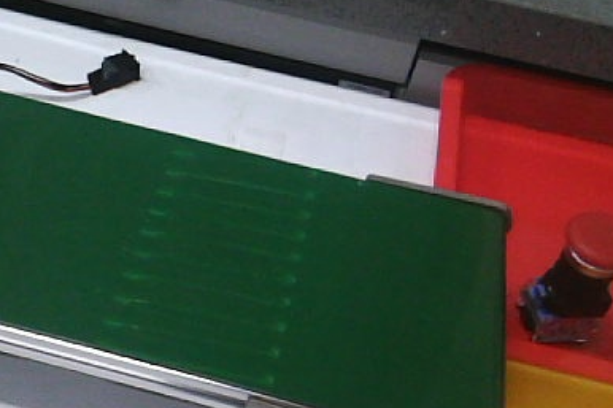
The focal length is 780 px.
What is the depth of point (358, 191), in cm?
41.8
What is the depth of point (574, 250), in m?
0.398
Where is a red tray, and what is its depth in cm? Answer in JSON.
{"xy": [553, 148], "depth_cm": 55.9}
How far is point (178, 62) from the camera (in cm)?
59.0
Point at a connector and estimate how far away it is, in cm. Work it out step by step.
Location: (118, 70)
Endpoints: (89, 81), (136, 63)
Size in pixels = √((136 − 89)² + (81 − 63)²) = 50 px
True size ≈ 3.7 cm
Distance = focal length × true size ÷ size in pixels = 780 × 3.7 ÷ 50 = 57.7 cm
